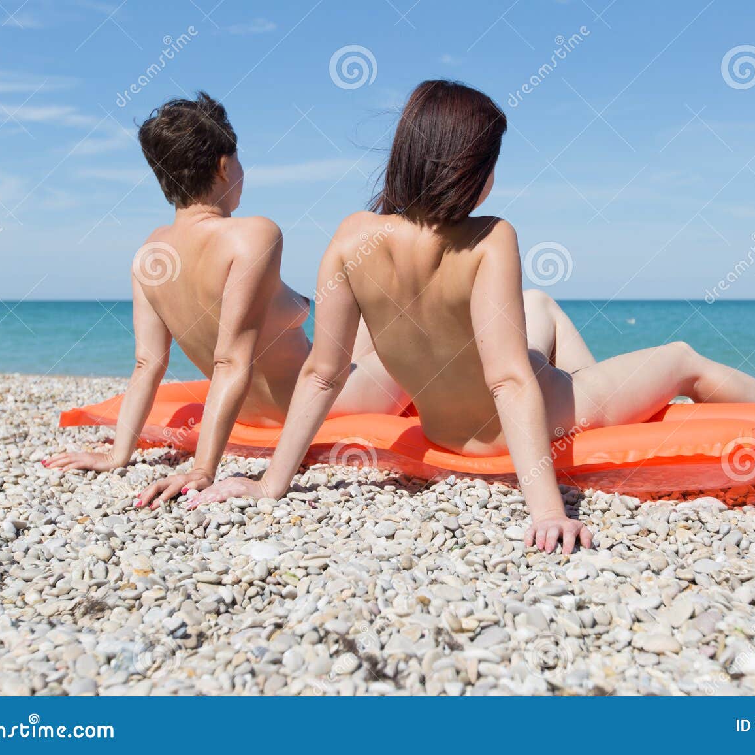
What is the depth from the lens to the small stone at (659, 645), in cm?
216.4
